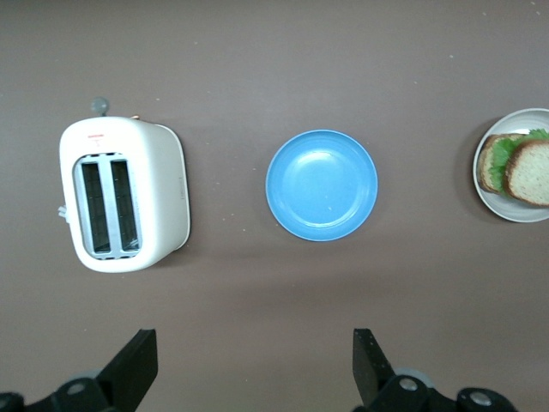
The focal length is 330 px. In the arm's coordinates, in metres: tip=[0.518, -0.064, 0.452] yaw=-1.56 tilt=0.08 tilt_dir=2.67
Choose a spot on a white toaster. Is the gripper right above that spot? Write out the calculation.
White toaster: pixel (126, 212)
Going straight down, the gripper lands at: (281, 204)
Offset right in the image ≈ -0.225 m
Offset up in the image ≈ 0.011 m, after correcting for the viewing angle (in raw pixels, the point is below the landing spot)
Image right, in the arm's axes = (cos(yaw), sin(yaw)) = (cos(-1.56), sin(-1.56)) = (0.011, -1.000)
Image up, in the arm's axes = (-sin(yaw), cos(yaw)) = (1.000, 0.011)
Move = offset right × image right + offset up × image up = -0.225 × (0.011, -1.000) + 0.011 × (1.000, 0.011) = (0.009, 0.225) m
Target = tip + move = (0.518, -0.064) + (0.009, 0.225) = (0.527, 0.161) m
Distance to move = √(0.009² + 0.225²) = 0.225 m
Lined up (within 0.02 m)? 0.225 ≥ 0.02, so no
